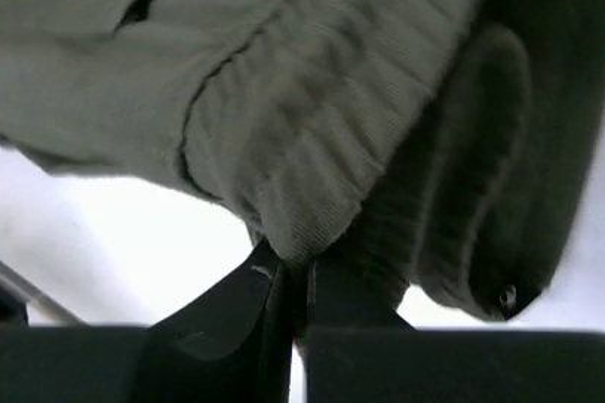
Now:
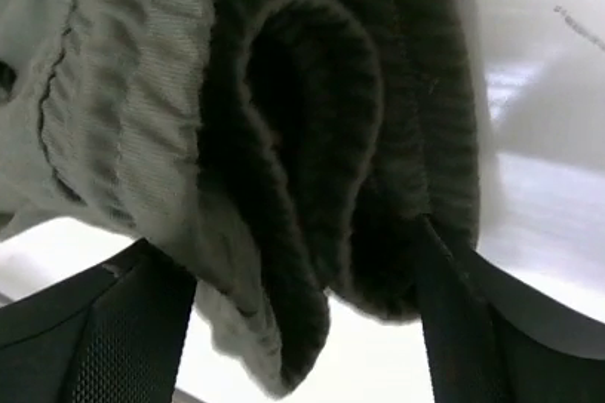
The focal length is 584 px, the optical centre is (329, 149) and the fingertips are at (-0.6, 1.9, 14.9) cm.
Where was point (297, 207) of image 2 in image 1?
[428, 214]
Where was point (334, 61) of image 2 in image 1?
[493, 100]
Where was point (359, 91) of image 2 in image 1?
[504, 130]
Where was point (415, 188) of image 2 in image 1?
[514, 216]
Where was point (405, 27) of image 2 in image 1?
[563, 90]
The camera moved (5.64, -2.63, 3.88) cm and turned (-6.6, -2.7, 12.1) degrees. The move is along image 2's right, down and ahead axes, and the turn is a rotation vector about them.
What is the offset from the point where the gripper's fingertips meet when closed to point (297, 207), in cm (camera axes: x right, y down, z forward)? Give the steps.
In image 1: (428, 214)
Lens distortion: small
Corrected for the turn = (428, 214) rotated by (6.6, 2.7, -12.1) degrees = (460, 122)
Parallax in x = 460 - 297 = 163 px
Pixels from centre = 460 - 329 = 131 px
Depth = (focal length * move right - pixels from centre * move ahead) / parallax = (584 * 5.64 - 131 * 3.88) / 163 = (3293.76 - 508.28) / 163 = 2785.48 / 163 = 17.1 cm
Right of the camera = (x - centre x) * depth / focal length = (297 - 329) * 17.1 / 584 = -0.9 cm
Down from the camera = (y - centre y) * depth / focal length = (207 - 149) * 17.1 / 584 = 1.7 cm
From the fingertips = (right, down, depth) - fingertips = (-0.9, 1.7, 17.1) - (-0.6, 1.9, 14.9) = (-0.3, -0.2, 2.2) cm
If I closed now, would that point be between the fingertips? no
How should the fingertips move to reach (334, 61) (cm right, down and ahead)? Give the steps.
In image 1: (493, 100)
Lens distortion: small
Corrected for the turn = (493, 100) rotated by (6.6, 2.7, -12.1) degrees = (505, -7)
Parallax in x = 505 - 334 = 171 px
Pixels from centre = 505 - 329 = 176 px
Depth = (focal length * move right - pixels from centre * move ahead) / parallax = (584 * 5.64 - 176 * 3.88) / 171 = (3293.76 - 682.88) / 171 = 2610.88 / 171 = 15.3 cm
Right of the camera = (x - centre x) * depth / focal length = (334 - 329) * 15.3 / 584 = 0.1 cm
Down from the camera = (y - centre y) * depth / focal length = (61 - 149) * 15.3 / 584 = -2.3 cm
From the fingertips = (right, down, depth) - fingertips = (0.1, -2.3, 15.3) - (-0.6, 1.9, 14.9) = (0.7, -4.2, 0.4) cm
If I closed now, would that point be between the fingertips? no
